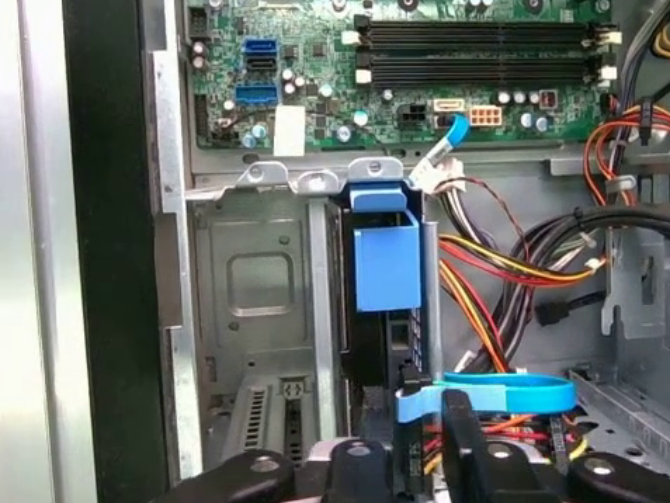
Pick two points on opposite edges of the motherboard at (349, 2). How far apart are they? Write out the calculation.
Physical size ≈ 24.2 cm
Opposite edges: (187, 2), (610, 2)
Apparent size = 610 - 187 = 423 px
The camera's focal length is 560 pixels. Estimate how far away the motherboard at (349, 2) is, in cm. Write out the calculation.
Depth = focal length × physical size / apparent size = 560 × 24.2 / 423 = 32.0 cm
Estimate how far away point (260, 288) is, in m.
0.32
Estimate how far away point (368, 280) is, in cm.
17.3
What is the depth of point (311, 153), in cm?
30.8
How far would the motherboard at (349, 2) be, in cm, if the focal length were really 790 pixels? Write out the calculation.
Depth = focal length × physical size / apparent size = 790 × 24.2 / 423 = 45.2 cm
